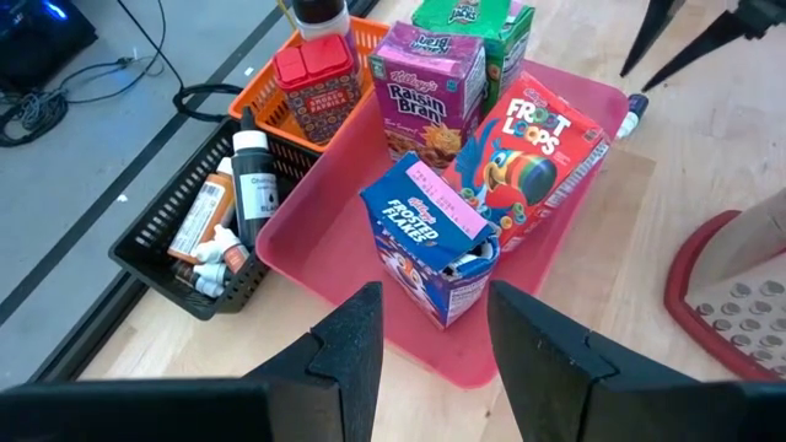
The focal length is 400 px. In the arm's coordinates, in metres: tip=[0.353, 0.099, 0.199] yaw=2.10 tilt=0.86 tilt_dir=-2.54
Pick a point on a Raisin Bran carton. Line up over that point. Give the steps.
Raisin Bran carton: pixel (423, 85)
Where the gripper would land: (435, 389)
Offset right in the image ≈ 0.001 m
Offset up in the image ≈ 0.178 m
Image right, in the arm's axes = (cos(yaw), sin(yaw)) = (cos(2.10), sin(2.10)) = (-0.505, 0.863)
Image up, in the arm's axes = (-sin(yaw), cos(yaw)) = (-0.863, -0.505)
Move = offset right * image right + offset up * image up = 0.001 * (-0.505, 0.863) + 0.178 * (-0.863, -0.505) = (-0.154, -0.089) m
Target = tip + move = (0.353, 0.099) + (-0.154, -0.089) = (0.199, 0.010) m
Distance to move = sqrt((-0.154)^2 + (-0.089)^2) = 0.178 m
Lined up to begin with (within 0.02 m)? 0.178 >= 0.02, so no
